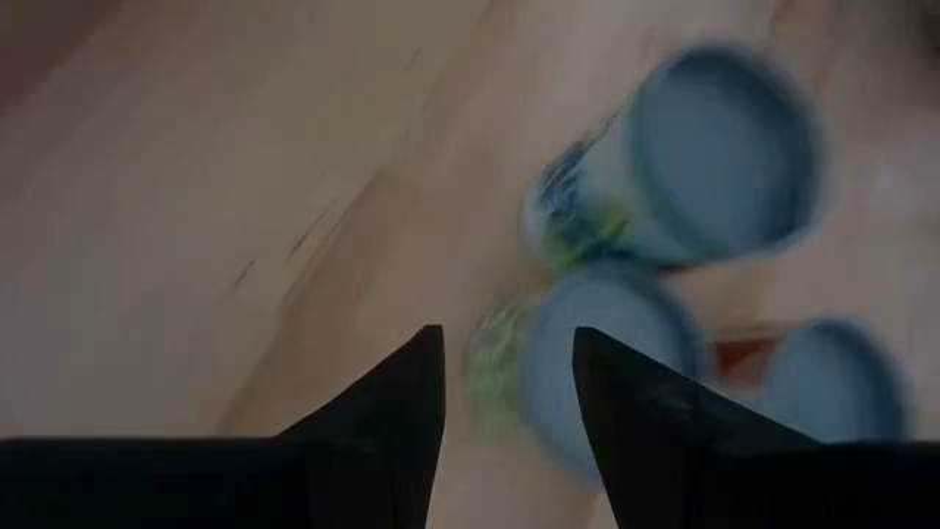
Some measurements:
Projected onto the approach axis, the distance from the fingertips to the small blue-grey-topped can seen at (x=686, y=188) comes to 3.8 centimeters.
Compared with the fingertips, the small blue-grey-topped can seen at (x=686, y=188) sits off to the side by 5.0 centimeters to the right.
